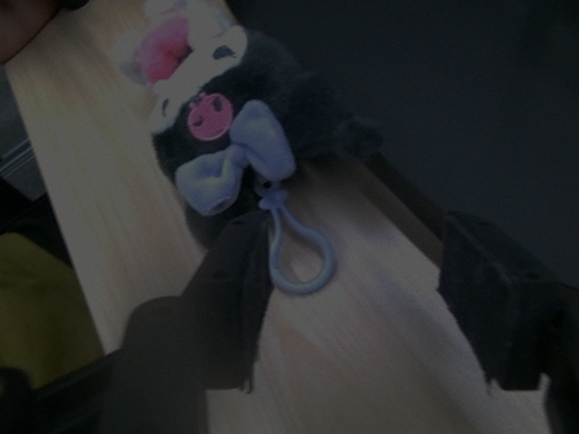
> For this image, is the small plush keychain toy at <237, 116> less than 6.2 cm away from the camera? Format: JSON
{"answer": false}
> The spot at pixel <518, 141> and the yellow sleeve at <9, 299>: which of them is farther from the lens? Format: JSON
{"answer": "yellow sleeve at <9, 299>"}
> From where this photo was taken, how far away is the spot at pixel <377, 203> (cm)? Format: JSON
{"answer_cm": 16.8}
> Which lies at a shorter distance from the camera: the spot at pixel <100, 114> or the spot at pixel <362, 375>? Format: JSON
{"answer": "spot at pixel <362, 375>"}
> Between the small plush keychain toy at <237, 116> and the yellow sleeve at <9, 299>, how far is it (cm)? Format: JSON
{"answer_cm": 19.4}
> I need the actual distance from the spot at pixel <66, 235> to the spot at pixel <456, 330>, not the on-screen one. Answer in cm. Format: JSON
{"answer_cm": 19.2}
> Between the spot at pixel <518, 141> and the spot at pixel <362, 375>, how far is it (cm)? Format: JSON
{"answer_cm": 11.5}
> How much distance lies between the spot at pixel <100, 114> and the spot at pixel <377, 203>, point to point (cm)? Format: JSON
{"answer_cm": 17.2}
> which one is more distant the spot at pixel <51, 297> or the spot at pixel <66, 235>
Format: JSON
{"answer": "spot at pixel <51, 297>"}
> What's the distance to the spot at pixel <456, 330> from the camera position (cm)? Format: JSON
{"answer_cm": 14.0}
